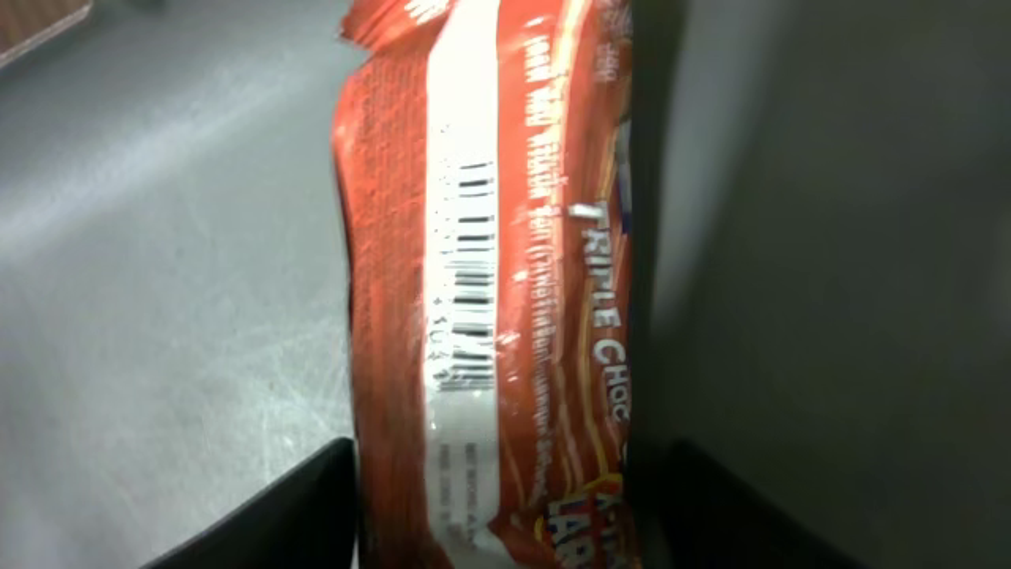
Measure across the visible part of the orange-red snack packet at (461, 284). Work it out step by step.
Real span ≈ 3.9 cm
Edge pixels: (349, 287), (628, 282)
Apparent span = √((628 − 349)² + (287 − 282)²) = 279 px
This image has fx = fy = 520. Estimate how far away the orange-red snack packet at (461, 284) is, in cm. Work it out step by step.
Depth = focal length × real span / apparent span = 520 × 3.9 / 279 = 7.3 cm
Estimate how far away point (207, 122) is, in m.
0.098
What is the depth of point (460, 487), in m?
0.065
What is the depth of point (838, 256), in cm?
9.5
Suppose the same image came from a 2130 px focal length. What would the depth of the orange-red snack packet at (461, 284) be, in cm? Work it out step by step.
Depth = focal length × real span / apparent span = 2130 × 3.9 / 279 = 29.8 cm
